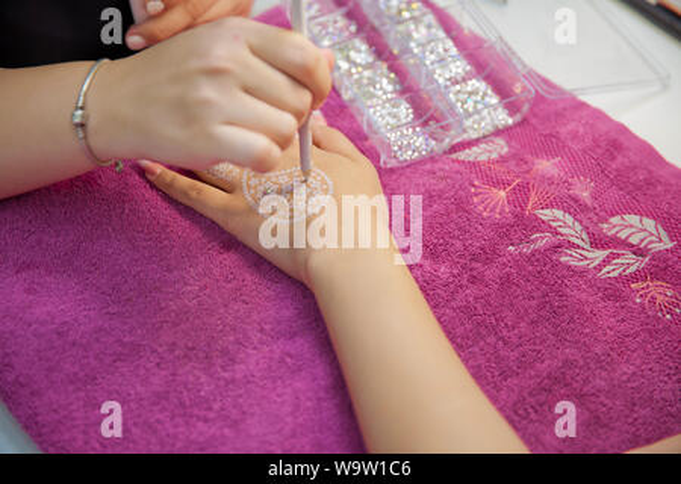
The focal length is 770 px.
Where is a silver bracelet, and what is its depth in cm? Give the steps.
Pixel: (83, 120)
Endpoints: (90, 68), (96, 164)
Size in the image = √((96 − 90)² + (164 − 68)²) = 96 px
True size ≈ 5.6 cm
Distance = focal length × true size / size in the image = 770 × 5.6 / 96 = 44.9 cm
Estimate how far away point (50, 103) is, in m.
0.46
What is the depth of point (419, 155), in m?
0.57
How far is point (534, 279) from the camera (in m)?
0.49
